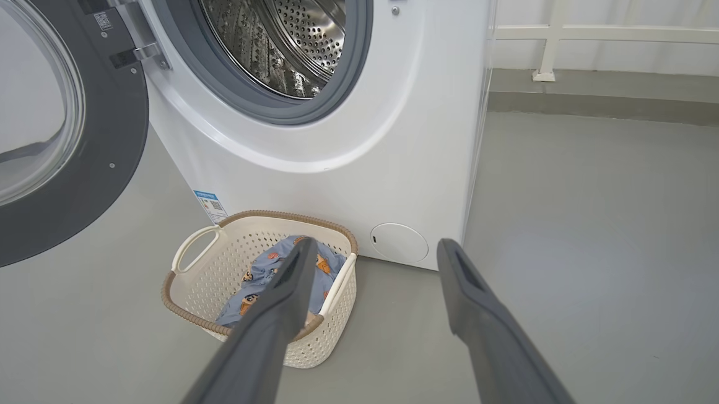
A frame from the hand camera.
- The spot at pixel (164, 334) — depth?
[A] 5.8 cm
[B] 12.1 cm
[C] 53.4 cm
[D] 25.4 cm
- C
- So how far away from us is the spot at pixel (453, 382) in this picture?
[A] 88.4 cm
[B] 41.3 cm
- B
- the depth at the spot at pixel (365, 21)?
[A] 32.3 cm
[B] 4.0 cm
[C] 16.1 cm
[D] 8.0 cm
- A
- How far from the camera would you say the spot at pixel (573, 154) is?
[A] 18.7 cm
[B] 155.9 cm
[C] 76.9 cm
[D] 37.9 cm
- C
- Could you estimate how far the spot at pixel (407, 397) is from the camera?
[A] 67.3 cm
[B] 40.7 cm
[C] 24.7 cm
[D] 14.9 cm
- B
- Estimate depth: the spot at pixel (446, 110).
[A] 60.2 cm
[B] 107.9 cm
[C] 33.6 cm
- C
